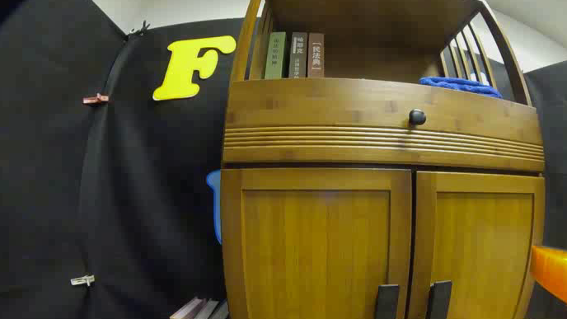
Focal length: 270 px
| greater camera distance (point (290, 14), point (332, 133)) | Point (290, 14). |
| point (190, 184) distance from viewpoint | 83 centimetres. |
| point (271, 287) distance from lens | 35 centimetres. |
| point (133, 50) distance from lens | 93 centimetres. |
